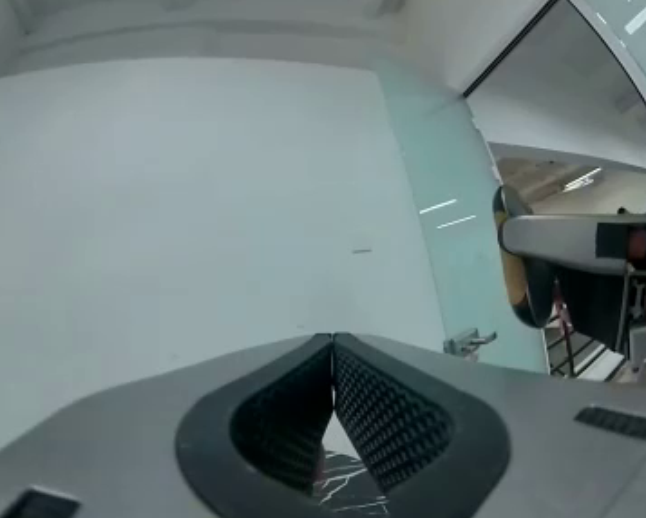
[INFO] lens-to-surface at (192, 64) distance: 105.9 centimeters
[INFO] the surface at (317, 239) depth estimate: 113.0 centimeters
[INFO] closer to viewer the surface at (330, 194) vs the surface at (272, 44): The surface at (330, 194)
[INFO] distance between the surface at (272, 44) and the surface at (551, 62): 249.1 centimeters
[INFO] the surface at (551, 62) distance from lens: 161.6 centimeters
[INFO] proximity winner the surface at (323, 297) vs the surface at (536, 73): The surface at (323, 297)
